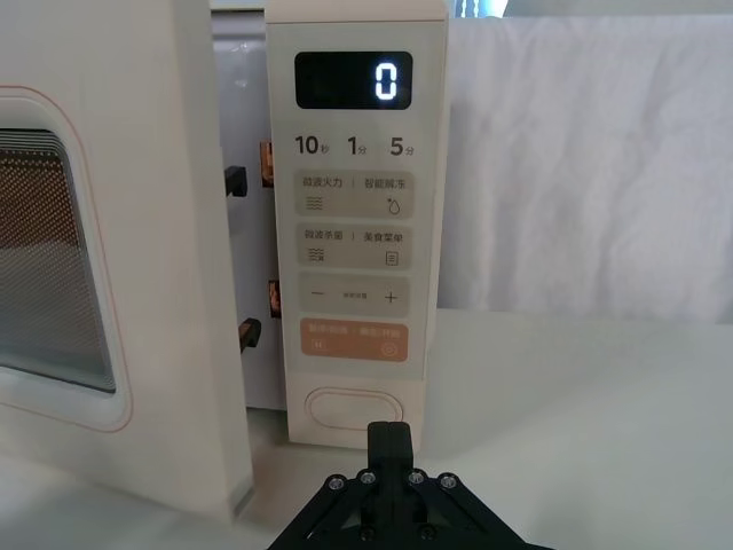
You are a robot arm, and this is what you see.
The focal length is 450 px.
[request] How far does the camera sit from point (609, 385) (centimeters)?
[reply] roughly 36.1 centimeters
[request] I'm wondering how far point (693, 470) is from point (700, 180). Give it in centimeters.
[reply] roughly 35.8 centimeters
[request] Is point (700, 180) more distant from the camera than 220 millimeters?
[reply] yes
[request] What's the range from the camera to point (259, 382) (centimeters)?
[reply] roughly 27.7 centimeters
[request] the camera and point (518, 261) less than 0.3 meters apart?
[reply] no
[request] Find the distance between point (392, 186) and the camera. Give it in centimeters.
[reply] roughly 21.8 centimeters
